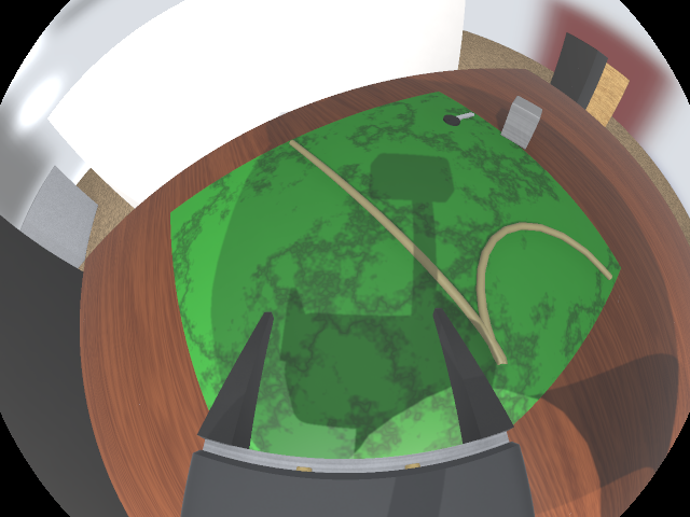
Comparing point (508, 296) and the block @ (521, 122), the more distant object is the block @ (521, 122).
The camera is separated from point (425, 199) by 18 cm.
The distance between the lens and the key @ (456, 120) is 22 cm.
Between point (223, 97) and point (453, 284), the one closer to the camera is point (453, 284).
Point (465, 234) sits 16 cm from the camera.
